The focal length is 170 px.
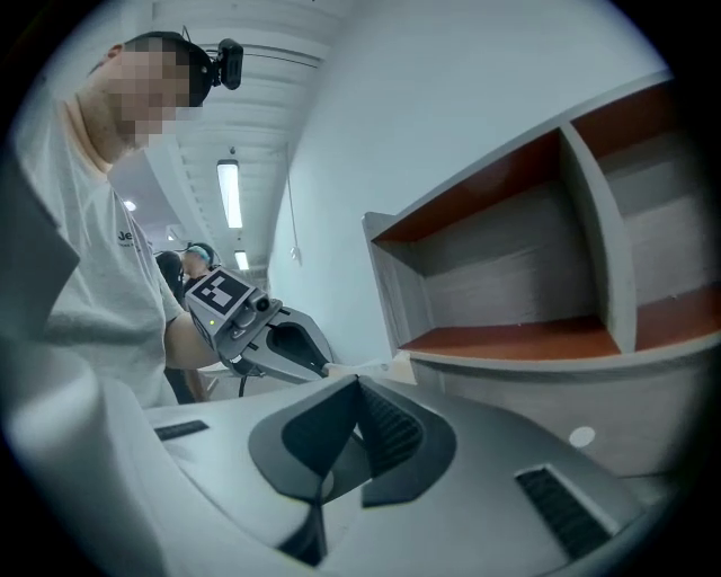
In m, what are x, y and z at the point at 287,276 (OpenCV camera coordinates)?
(-0.770, -0.115, 1.699)

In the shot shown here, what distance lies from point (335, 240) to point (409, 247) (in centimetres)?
45.1

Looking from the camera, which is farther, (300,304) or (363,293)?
(300,304)

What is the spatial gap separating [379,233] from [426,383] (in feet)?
1.028

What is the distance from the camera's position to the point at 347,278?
0.689 metres

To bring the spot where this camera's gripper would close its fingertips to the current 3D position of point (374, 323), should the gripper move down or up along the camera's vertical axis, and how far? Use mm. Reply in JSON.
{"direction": "down", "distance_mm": 73}

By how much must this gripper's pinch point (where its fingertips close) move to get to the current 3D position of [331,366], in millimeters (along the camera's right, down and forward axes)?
(-26, 35, 70)

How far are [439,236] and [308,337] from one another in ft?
0.997

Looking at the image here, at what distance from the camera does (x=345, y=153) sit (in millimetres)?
558

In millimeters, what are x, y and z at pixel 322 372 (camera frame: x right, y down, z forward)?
(-43, 94, 175)

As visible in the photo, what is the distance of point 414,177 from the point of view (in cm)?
34.7

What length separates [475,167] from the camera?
13.5 cm

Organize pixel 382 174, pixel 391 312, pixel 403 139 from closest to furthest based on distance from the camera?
pixel 391 312
pixel 403 139
pixel 382 174

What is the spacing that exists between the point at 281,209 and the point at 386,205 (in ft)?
5.432

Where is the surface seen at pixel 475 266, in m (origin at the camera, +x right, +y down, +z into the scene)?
(0.205, -0.038, 0.269)

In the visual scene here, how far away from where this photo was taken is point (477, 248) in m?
0.263

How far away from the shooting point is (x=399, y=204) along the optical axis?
400mm

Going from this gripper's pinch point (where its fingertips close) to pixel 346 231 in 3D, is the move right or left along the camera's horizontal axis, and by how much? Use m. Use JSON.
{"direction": "left", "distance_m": 0.051}

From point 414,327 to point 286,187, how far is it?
5.488 ft

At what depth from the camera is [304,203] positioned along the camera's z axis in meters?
1.012

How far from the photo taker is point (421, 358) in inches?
9.41

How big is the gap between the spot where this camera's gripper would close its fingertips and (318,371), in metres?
0.087

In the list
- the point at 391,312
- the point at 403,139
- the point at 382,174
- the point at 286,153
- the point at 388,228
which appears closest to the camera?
the point at 388,228

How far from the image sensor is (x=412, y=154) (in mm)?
332

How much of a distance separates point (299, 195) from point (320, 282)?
2.235 feet

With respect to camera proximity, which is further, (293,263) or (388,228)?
(293,263)

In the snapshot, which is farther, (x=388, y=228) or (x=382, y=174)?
(x=382, y=174)
